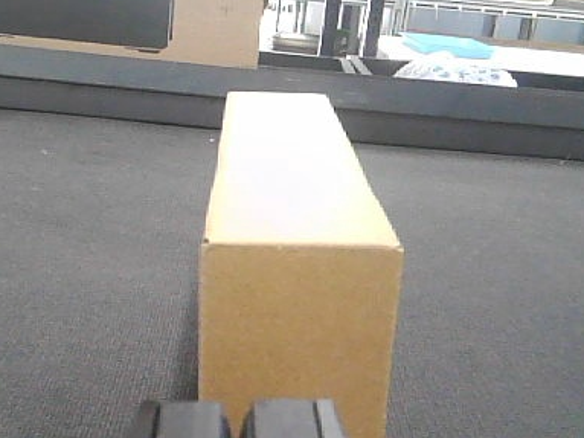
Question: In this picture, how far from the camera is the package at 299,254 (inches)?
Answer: 8.3 inches or so.

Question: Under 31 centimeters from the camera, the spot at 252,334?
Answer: yep

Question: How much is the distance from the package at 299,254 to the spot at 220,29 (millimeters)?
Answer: Just about 780 millimeters.

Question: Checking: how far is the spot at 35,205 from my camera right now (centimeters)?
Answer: The spot at 35,205 sits about 63.3 centimeters away.

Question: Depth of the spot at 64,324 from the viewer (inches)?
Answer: Maybe 17.6 inches.

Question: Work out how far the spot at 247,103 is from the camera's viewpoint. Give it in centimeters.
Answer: It's about 41.1 centimeters away.

